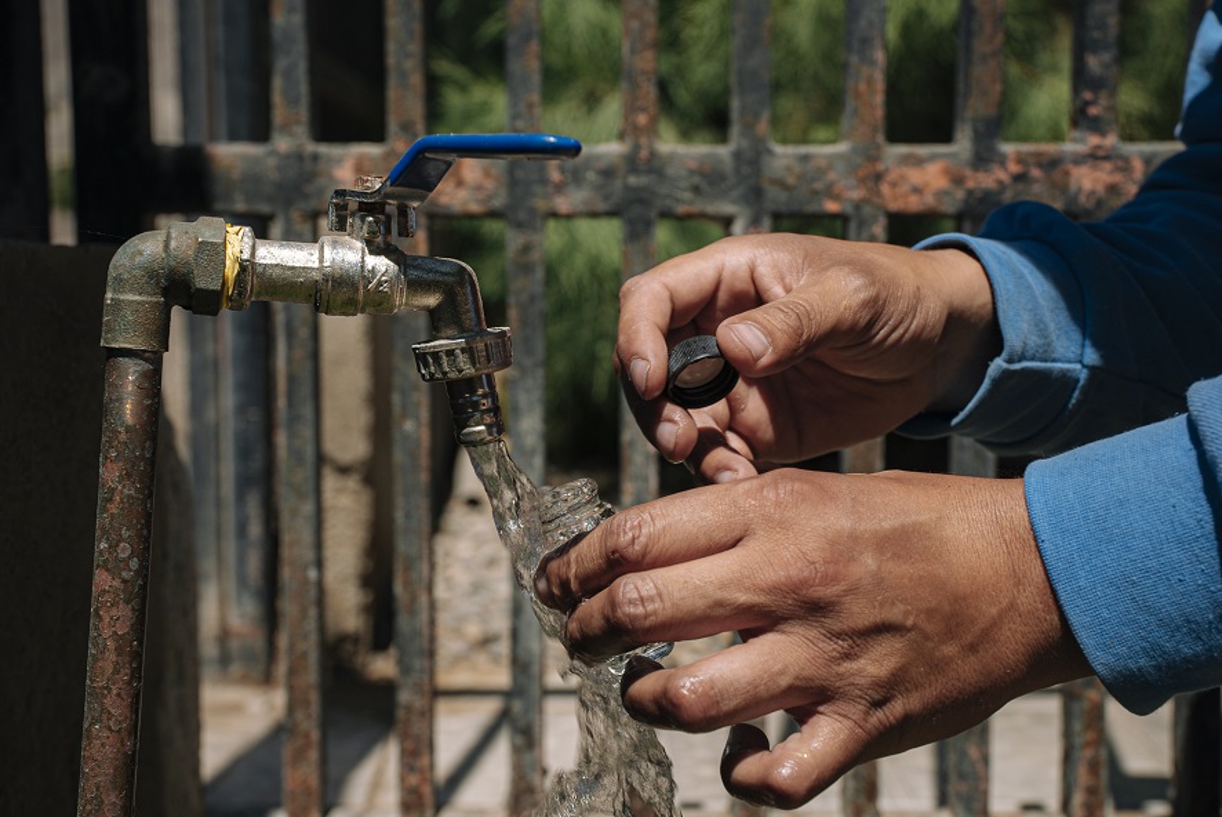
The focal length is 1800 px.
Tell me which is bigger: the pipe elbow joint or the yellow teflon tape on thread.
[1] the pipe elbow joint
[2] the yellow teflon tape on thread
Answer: 1
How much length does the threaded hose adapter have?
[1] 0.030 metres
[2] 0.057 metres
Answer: 1
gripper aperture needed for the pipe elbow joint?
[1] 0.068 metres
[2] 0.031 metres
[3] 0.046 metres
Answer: 2
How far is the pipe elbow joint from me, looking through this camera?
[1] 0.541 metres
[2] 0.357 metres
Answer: 1
